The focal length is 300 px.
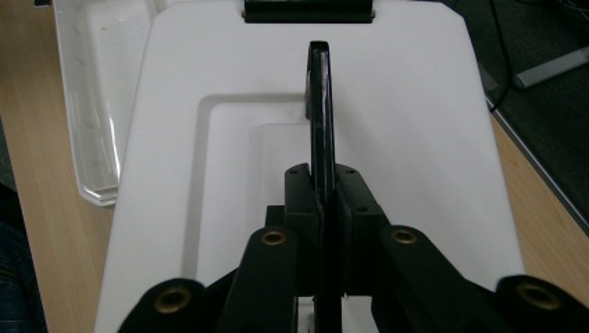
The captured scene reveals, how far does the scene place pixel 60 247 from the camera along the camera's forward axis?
13.15 inches

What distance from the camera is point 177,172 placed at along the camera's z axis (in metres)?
0.129

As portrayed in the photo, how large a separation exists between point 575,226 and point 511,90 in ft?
3.684

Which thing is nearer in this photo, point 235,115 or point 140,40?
point 235,115

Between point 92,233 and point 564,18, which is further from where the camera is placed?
point 564,18

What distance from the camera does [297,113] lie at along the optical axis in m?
0.148

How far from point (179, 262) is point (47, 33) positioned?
50.4 centimetres

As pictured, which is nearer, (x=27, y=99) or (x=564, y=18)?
(x=27, y=99)

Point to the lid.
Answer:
(306,146)

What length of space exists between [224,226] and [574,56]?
176.6 cm

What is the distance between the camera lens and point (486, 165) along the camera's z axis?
12.6 cm

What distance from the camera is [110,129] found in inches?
14.41

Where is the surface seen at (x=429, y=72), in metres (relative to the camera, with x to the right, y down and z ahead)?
(0.068, -0.046, 0.149)

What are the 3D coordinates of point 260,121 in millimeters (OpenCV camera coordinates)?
(-16, -22, 147)

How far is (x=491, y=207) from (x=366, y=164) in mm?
51

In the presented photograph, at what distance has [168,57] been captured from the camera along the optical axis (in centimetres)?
16.0

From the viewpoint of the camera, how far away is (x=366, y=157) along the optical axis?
0.130 metres

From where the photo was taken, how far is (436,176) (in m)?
0.124
